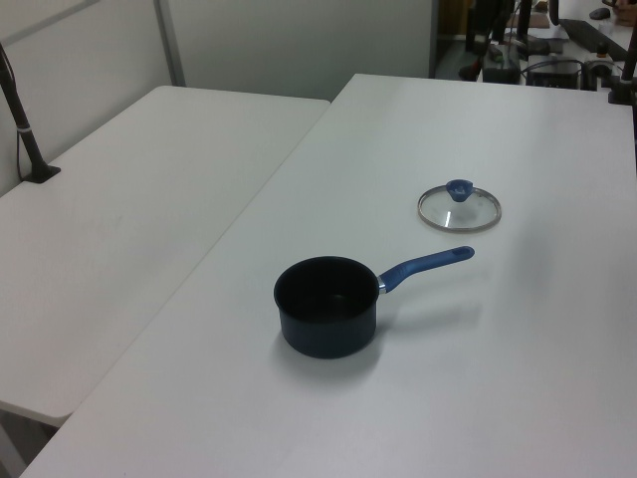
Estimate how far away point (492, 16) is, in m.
1.00
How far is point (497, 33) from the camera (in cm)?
109.7
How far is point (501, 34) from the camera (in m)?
1.09
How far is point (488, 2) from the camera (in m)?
0.97
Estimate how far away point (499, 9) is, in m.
1.00
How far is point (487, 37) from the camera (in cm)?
101.7
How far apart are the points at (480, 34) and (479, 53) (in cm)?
3.3
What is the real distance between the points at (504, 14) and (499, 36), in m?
0.04
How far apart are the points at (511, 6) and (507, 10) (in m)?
0.009
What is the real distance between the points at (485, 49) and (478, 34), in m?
0.03
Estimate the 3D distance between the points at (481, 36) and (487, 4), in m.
0.06
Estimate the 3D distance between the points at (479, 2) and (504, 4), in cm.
5.6
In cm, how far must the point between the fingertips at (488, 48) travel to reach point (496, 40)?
4.4
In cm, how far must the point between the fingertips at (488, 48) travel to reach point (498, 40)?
4.4
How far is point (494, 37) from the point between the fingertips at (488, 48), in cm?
4.5
